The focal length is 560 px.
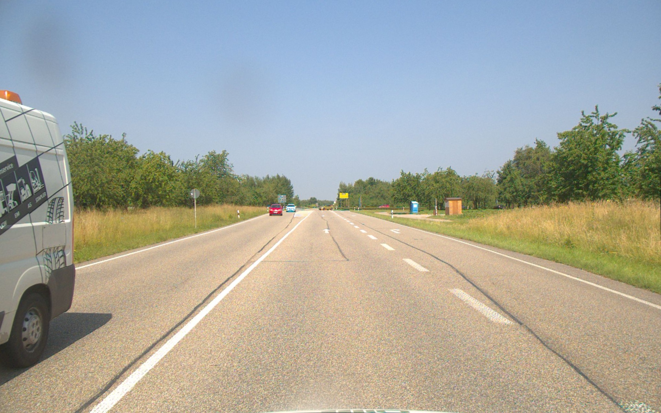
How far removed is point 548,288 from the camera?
1038 centimetres

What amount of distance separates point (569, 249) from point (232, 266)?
32.6 feet

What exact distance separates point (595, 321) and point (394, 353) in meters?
3.29

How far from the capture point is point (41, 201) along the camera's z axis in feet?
17.7

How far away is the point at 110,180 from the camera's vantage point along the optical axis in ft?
24.4

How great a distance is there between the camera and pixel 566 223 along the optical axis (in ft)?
74.4

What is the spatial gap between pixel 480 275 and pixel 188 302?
254 inches

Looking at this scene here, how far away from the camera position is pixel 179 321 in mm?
7511

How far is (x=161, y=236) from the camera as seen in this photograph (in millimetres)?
27609

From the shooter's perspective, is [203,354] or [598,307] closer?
[203,354]

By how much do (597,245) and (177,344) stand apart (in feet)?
49.8

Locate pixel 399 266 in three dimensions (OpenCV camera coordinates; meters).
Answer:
(1.64, 1.55, 14.27)

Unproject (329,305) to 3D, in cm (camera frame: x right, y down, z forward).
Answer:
(-11, 153, 877)

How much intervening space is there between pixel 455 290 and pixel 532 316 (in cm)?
248

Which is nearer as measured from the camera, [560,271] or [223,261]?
[560,271]

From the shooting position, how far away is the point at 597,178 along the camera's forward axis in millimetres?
40971

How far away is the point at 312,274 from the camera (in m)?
12.8

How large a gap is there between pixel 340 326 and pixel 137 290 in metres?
4.90

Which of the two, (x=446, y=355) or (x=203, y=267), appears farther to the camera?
(x=203, y=267)

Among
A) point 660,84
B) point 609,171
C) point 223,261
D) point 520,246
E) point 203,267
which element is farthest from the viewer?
point 609,171

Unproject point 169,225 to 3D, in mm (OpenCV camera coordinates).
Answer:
(-9786, 1277, 32750)

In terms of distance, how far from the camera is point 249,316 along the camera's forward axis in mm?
7915

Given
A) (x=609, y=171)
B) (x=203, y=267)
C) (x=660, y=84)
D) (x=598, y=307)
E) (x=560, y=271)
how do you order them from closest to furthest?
(x=598, y=307)
(x=560, y=271)
(x=203, y=267)
(x=660, y=84)
(x=609, y=171)
